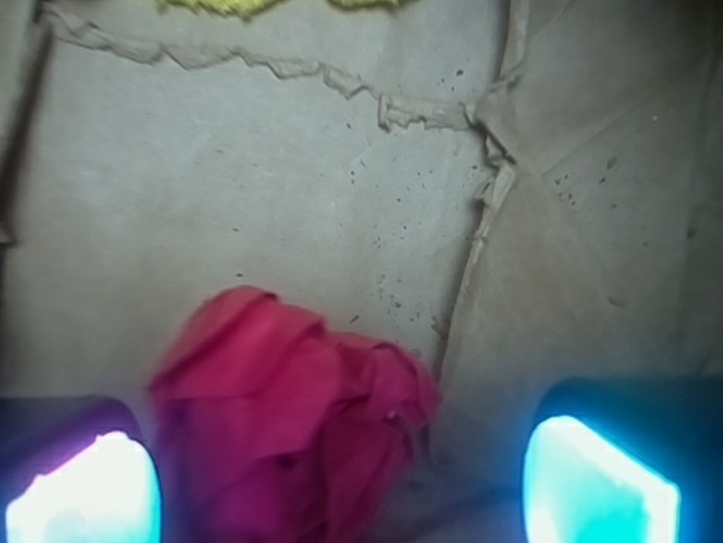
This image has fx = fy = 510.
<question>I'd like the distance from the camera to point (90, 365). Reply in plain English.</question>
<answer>Point (90, 365) appears at a camera distance of 0.11 meters.</answer>
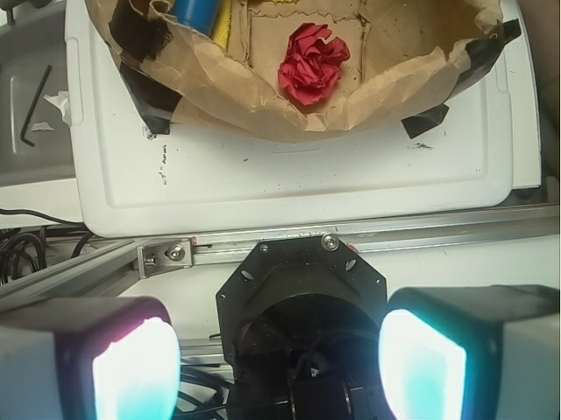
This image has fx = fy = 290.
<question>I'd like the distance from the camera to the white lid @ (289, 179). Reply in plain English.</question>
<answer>The white lid @ (289, 179) appears at a camera distance of 0.27 meters.</answer>
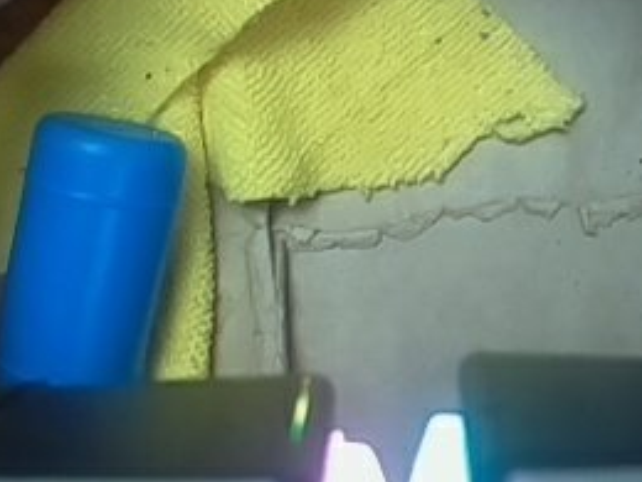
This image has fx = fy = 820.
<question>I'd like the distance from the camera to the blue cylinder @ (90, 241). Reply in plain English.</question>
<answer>The blue cylinder @ (90, 241) appears at a camera distance of 0.18 meters.</answer>
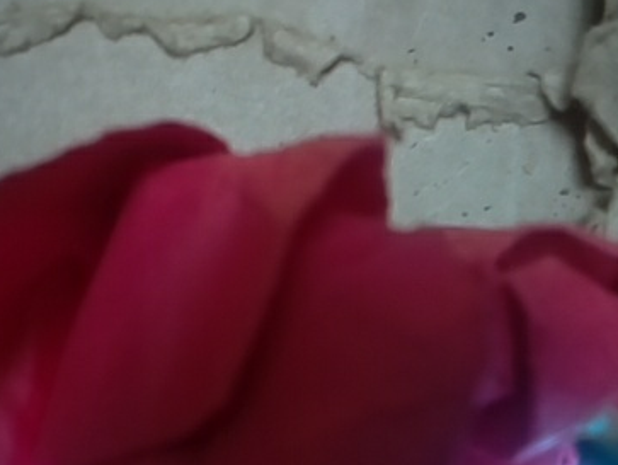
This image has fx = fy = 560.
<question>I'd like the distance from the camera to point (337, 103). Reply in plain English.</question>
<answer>Point (337, 103) appears at a camera distance of 0.07 meters.</answer>
